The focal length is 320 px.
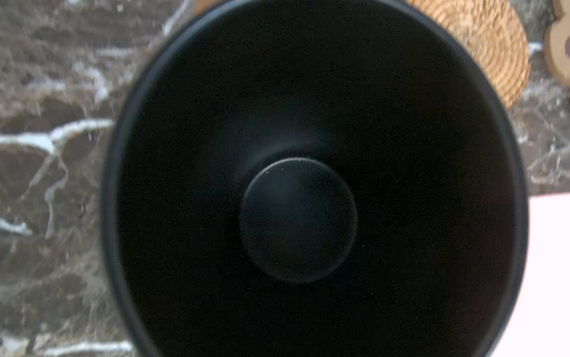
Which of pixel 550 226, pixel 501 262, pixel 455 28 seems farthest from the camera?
pixel 455 28

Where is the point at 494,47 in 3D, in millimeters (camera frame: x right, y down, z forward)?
(158, -92, 225)

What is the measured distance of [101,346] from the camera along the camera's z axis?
0.18 meters

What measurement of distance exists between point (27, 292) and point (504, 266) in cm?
22.6

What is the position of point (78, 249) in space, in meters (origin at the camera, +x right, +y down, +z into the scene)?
(-0.111, 0.038, 0.194)

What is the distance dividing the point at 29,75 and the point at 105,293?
12.3 centimetres

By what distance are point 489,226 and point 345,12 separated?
0.06 m

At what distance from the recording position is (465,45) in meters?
0.23

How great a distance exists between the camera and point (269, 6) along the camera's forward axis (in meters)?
0.08

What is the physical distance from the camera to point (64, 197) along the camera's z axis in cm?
20.0

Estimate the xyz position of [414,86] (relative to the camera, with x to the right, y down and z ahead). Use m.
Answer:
(0.036, -0.023, 0.084)

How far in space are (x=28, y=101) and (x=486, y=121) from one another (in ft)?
0.77

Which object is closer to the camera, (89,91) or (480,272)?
(480,272)

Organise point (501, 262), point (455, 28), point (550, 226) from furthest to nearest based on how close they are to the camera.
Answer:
1. point (455, 28)
2. point (550, 226)
3. point (501, 262)

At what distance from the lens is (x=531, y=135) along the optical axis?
0.22 meters

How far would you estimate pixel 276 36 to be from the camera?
3.30 inches

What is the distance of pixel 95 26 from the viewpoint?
0.22 m

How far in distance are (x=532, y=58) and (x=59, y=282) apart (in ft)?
1.14

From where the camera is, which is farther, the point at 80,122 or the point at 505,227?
the point at 80,122

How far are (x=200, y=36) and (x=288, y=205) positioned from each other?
9.2cm

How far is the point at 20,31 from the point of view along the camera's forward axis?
0.720ft

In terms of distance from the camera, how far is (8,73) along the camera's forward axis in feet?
0.70

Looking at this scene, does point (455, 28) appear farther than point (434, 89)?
Yes
